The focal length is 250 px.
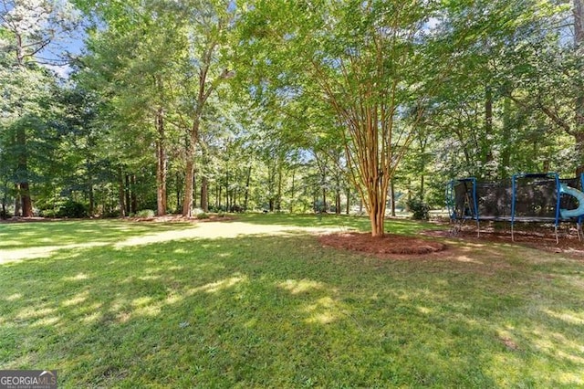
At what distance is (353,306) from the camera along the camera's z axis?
2.60m

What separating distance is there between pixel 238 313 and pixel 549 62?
8.69 metres

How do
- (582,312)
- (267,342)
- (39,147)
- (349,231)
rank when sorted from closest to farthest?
(267,342), (582,312), (349,231), (39,147)

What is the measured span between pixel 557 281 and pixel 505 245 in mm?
2570

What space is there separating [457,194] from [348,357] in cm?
709

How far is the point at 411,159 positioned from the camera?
1223cm

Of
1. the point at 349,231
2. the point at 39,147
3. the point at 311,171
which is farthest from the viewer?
the point at 311,171

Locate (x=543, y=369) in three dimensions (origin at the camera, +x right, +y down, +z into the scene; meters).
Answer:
(1.69, 1.17, 1.68)

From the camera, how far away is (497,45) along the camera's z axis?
529cm

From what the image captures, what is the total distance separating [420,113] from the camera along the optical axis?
575cm

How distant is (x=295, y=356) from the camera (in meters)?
1.85

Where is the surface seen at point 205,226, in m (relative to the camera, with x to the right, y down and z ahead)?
(-3.12, 1.17, 9.03)

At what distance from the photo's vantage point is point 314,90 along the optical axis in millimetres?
5535

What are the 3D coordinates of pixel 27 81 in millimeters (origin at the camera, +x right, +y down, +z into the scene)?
(-12830, -5473, 12125)

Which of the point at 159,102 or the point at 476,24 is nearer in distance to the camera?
the point at 476,24

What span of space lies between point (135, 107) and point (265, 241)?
8.12 metres

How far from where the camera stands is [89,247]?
208 inches

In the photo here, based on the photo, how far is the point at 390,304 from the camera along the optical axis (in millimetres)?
2631

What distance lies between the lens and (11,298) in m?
2.83

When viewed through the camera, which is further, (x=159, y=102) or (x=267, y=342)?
(x=159, y=102)

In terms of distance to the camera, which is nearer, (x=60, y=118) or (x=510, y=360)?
(x=510, y=360)

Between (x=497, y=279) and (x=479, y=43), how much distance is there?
447cm

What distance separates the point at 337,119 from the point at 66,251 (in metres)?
6.43
